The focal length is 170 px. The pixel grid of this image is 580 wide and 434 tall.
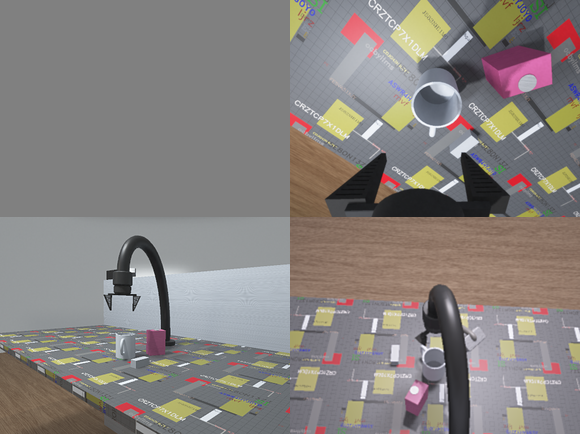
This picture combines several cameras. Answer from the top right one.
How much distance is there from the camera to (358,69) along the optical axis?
306 mm

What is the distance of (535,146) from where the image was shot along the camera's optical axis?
0.373 metres

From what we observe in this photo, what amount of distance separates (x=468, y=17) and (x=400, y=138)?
264mm

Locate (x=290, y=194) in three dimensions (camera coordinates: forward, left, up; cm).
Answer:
(173.2, 142.9, -85.8)

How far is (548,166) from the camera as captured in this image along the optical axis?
39.8 cm

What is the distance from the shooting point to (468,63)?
0.297 m

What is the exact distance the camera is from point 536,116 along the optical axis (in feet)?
1.118

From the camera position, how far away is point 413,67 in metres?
0.302

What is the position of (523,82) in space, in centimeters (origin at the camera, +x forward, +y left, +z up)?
(21.2, -11.1, 3.3)

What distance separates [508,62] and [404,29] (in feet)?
0.553

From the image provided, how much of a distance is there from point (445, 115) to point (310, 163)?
1.761m

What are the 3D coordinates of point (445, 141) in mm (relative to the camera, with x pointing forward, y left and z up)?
(370, -22, -72)

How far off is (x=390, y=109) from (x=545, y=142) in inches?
13.40

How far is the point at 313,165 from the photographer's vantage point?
156.1 cm

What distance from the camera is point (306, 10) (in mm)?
268

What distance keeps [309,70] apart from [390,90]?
14.2cm

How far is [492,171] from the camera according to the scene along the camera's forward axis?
407 mm
